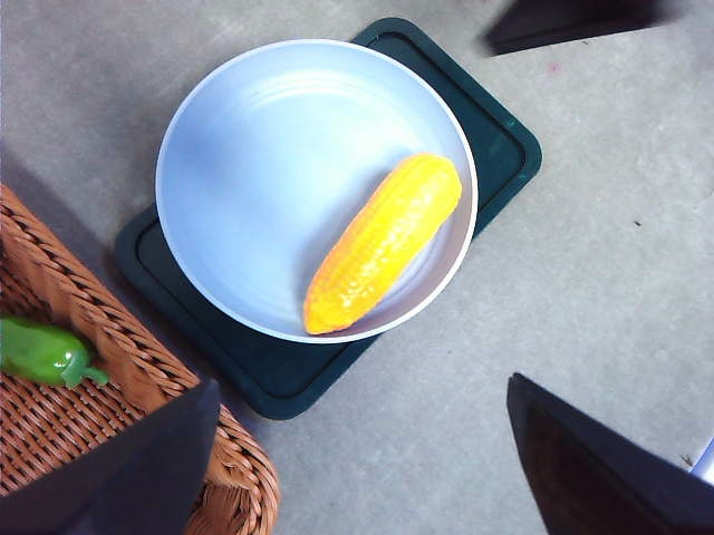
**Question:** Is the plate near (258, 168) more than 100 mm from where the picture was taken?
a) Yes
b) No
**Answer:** a

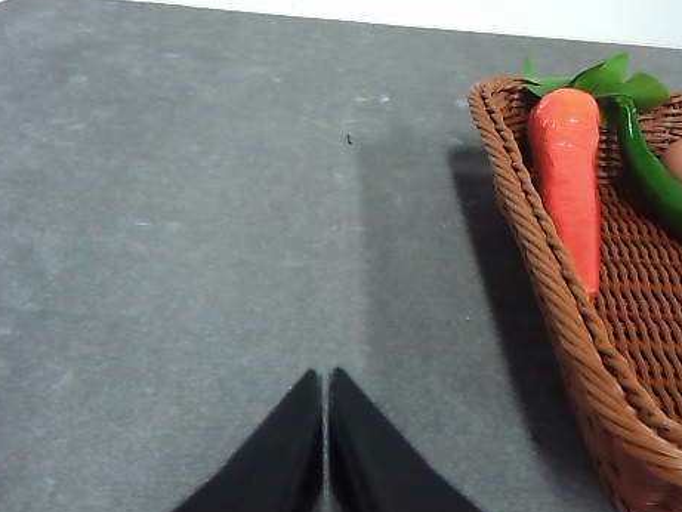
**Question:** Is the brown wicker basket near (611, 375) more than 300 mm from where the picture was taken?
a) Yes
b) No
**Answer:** b

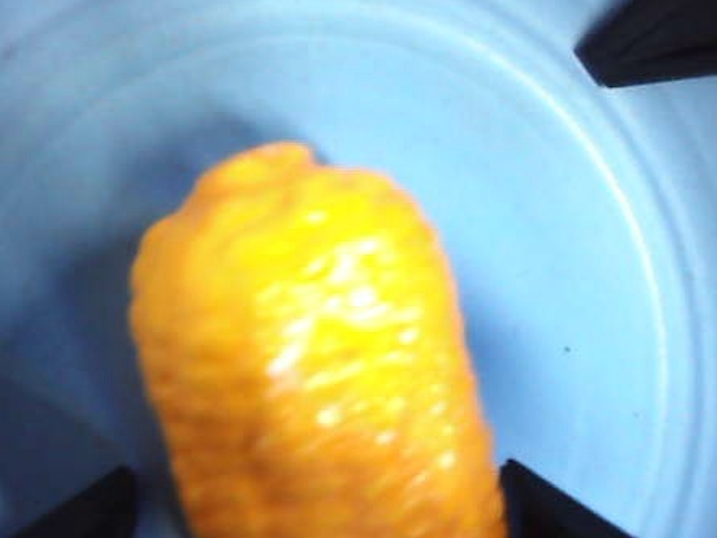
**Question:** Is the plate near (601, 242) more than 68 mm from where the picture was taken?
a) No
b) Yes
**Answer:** b

